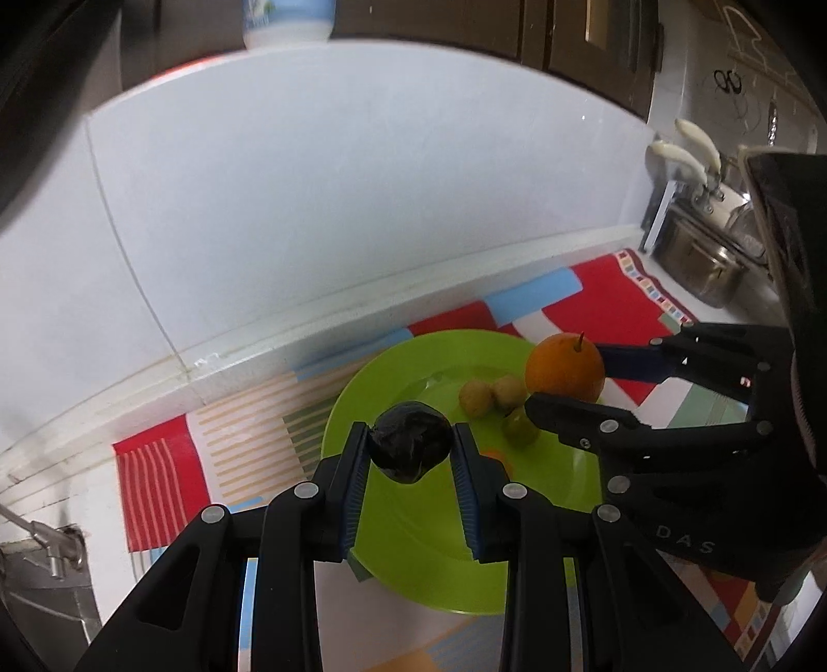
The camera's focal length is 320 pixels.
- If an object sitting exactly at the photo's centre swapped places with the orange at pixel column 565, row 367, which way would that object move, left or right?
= right
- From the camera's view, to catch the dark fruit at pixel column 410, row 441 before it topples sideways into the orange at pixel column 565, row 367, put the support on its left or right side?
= right
